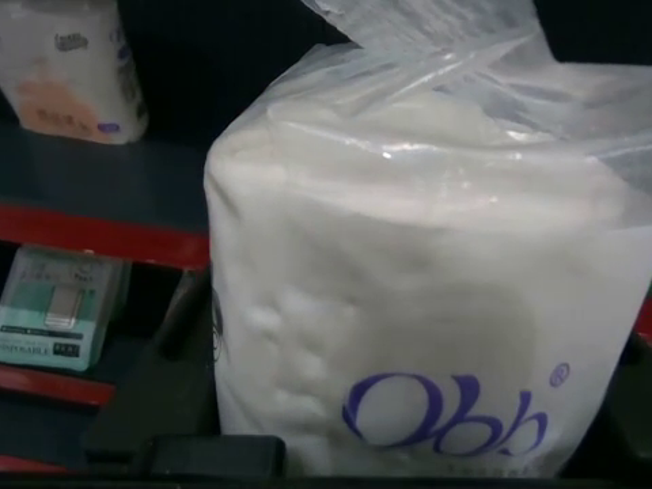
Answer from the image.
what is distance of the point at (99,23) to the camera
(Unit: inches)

17.8 in.

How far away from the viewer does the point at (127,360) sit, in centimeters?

79.9 cm.

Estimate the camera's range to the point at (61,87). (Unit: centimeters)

49.9 cm.

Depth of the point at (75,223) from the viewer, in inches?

18.2 in.

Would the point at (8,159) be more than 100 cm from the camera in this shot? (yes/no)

No.

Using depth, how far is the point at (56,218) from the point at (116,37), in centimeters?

20.0 cm.

